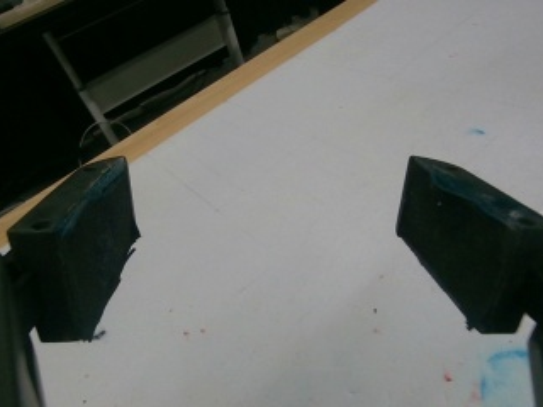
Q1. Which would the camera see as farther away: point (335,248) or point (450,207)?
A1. Looks like point (335,248).

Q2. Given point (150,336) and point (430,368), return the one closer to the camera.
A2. I'd say point (430,368).

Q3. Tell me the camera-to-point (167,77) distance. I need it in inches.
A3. 68.8 in.

